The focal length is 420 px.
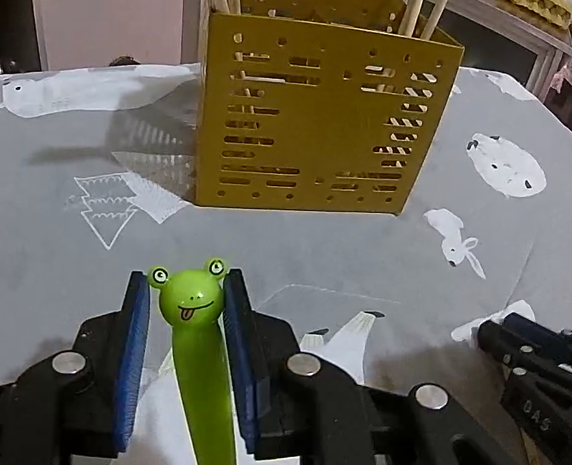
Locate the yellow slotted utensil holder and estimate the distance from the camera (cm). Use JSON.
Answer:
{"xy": [324, 118], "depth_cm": 23.9}

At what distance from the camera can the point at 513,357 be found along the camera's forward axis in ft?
0.63

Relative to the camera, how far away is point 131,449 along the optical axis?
6.40 inches

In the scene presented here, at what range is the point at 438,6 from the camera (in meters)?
0.24

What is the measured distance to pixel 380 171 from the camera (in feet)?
0.91

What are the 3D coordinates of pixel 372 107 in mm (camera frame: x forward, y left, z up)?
(239, -53, 71)

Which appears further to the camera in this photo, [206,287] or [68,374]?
[206,287]

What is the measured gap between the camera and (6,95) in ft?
0.98

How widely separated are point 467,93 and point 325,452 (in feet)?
1.69

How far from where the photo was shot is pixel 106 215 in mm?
245

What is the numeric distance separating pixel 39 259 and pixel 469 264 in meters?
0.28

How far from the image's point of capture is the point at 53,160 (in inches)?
10.41

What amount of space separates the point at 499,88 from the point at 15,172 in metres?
0.59

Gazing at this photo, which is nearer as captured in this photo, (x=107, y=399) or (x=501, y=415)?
(x=107, y=399)

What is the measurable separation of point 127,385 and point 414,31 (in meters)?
0.28

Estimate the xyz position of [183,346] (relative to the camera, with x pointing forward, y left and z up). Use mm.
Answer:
(109, 26, -31)

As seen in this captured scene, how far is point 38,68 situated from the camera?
898 millimetres

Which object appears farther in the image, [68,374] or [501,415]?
[501,415]
